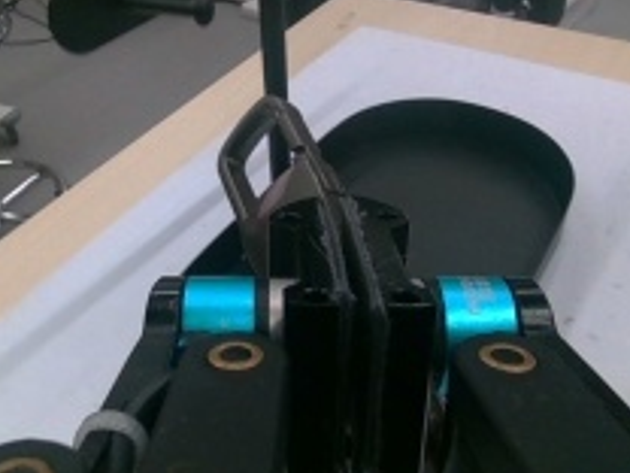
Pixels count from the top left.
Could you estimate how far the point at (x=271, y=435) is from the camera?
~6.2cm
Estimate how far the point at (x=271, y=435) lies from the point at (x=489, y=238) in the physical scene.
~36.2cm
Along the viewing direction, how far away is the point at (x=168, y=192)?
~45.1cm
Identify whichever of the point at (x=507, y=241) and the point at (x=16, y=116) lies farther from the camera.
The point at (x=16, y=116)
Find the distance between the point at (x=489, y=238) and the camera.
~40.6cm
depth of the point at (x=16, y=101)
~176.4cm
